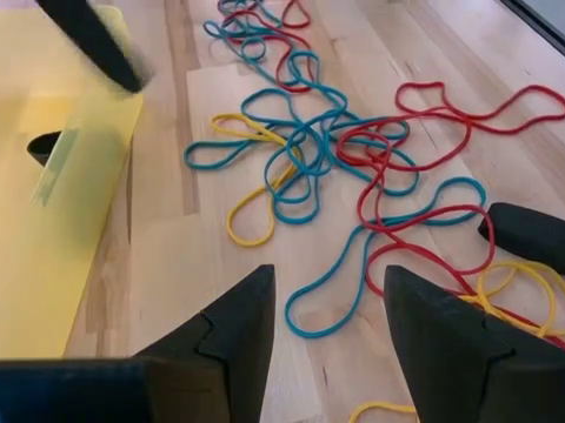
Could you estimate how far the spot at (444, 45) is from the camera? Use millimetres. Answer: 334 millimetres
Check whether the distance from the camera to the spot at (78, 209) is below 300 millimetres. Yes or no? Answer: yes
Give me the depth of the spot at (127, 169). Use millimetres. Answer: 268 millimetres
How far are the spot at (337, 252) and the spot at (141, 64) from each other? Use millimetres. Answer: 252 millimetres
